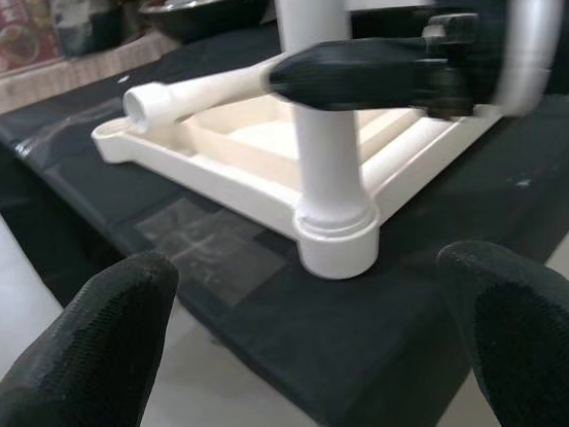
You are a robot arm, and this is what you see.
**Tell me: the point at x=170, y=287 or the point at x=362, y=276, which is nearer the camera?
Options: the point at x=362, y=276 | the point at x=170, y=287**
the point at x=170, y=287

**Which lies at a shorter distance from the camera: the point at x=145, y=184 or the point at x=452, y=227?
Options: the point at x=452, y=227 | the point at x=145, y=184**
the point at x=452, y=227

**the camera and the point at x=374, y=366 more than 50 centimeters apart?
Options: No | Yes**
No

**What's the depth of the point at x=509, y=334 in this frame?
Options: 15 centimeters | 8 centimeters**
8 centimeters

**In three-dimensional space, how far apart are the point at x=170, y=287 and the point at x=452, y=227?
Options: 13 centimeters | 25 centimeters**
25 centimeters

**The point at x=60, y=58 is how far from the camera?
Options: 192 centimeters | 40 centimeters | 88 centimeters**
88 centimeters

